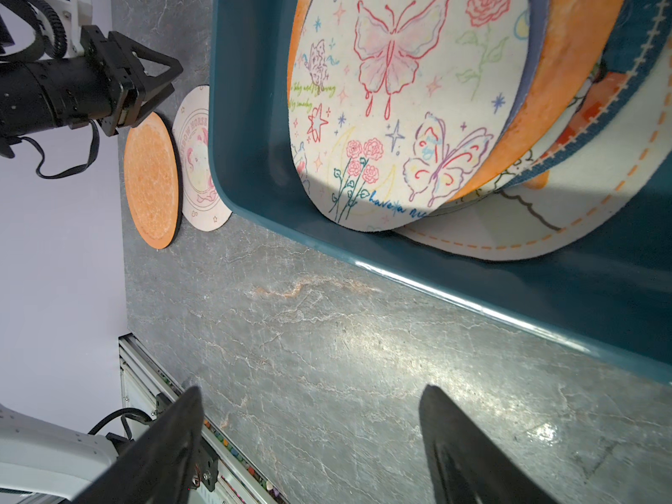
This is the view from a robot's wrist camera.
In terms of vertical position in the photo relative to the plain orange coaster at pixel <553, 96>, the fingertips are further down.
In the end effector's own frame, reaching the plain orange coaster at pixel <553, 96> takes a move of 0.122 metres right, 0.086 metres up and 0.098 metres forward.
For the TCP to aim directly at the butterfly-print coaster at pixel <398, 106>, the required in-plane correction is 0.057 metres right and 0.081 metres up.
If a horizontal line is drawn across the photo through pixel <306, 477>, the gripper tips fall above it.
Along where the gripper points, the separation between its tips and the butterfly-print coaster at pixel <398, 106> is 0.142 metres.
